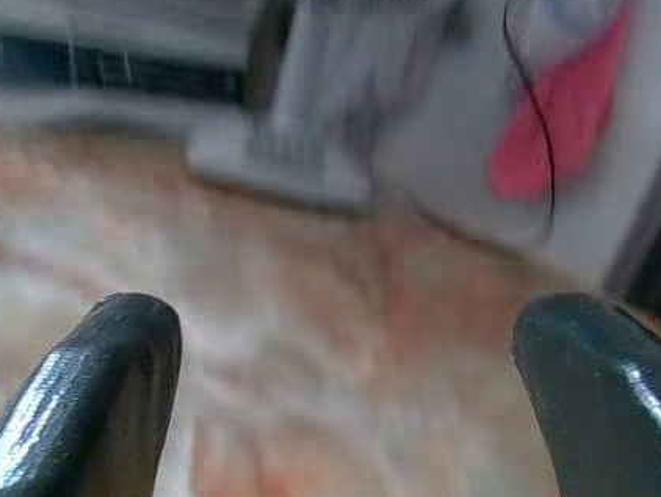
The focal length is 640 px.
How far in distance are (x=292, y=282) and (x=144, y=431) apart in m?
0.48

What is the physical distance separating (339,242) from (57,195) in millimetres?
296

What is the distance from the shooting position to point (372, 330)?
0.52 metres

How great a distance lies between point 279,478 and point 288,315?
191 millimetres

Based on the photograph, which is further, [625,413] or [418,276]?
[418,276]

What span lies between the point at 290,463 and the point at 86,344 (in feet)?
0.91

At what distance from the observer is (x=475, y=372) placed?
49.4cm

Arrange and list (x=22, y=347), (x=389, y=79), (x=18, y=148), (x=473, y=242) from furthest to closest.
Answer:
(x=389, y=79), (x=473, y=242), (x=18, y=148), (x=22, y=347)

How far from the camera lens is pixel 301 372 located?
42.5cm

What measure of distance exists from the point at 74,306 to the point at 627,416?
16.25 inches

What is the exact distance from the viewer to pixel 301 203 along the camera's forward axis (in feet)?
2.61

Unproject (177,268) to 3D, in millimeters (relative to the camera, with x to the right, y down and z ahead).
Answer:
(-129, 18, 526)

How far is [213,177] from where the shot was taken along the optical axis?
0.78 m

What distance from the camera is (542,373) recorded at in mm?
97

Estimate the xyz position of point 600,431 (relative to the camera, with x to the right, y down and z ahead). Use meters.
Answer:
(0.034, 0.023, 0.079)

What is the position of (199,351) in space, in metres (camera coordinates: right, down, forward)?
(-0.088, 0.070, 0.416)

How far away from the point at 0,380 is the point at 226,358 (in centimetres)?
13.8

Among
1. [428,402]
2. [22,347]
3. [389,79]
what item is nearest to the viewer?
[22,347]

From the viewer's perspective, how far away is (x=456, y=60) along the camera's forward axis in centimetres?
101.6

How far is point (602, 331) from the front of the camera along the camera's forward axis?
87 mm

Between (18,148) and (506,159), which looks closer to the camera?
(18,148)

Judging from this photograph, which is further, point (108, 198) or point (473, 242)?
point (473, 242)

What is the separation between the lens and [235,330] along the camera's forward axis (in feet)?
1.50
